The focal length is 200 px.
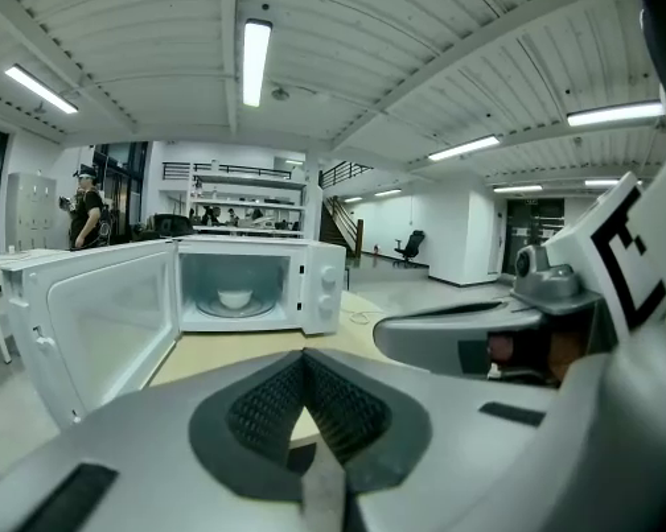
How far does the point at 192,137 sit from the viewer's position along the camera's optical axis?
2.603 meters

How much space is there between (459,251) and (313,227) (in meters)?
3.589

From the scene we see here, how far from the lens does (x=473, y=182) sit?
423.5 centimetres

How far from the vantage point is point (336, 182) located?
5732mm

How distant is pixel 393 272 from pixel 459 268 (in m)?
1.656

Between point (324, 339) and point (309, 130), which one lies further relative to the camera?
point (309, 130)

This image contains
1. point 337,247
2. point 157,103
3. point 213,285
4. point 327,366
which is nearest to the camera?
point 327,366

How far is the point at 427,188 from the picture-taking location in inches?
198.66

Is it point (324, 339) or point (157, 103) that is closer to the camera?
point (324, 339)

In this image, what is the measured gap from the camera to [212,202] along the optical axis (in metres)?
2.728

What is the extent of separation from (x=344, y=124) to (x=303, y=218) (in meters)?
1.846

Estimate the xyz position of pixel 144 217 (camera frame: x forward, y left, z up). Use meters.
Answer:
(4.115, 5.352, 1.354)

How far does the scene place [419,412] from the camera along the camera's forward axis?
2.09 inches

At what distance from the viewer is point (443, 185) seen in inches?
184.86

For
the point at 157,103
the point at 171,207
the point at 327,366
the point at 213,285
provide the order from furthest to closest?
the point at 171,207 > the point at 157,103 > the point at 213,285 > the point at 327,366

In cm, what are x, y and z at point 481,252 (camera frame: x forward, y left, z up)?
(471.5, -387.7, 28.7)

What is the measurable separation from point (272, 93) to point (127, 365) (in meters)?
2.516

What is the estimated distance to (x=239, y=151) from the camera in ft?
14.935

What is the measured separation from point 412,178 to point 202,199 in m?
4.997

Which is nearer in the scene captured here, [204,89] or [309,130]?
[204,89]

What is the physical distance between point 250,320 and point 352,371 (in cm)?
49.3

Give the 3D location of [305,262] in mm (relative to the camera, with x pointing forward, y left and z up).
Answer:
(527, 71, 10)

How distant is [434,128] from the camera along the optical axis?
9.321 feet
